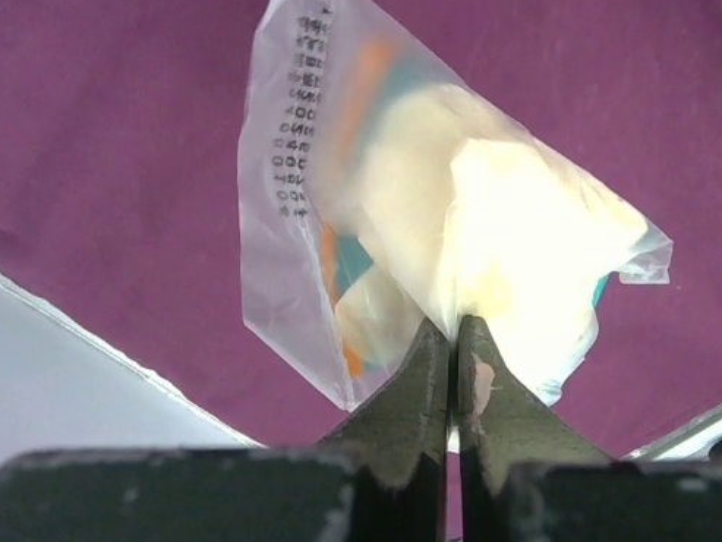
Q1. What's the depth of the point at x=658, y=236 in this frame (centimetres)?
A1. 14.6cm

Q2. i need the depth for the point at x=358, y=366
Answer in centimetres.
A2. 15.8cm

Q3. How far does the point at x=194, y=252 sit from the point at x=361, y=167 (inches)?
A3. 5.9in

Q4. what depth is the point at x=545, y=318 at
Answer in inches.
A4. 5.6in

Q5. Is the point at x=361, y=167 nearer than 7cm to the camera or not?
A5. no

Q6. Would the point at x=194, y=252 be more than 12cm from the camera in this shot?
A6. yes

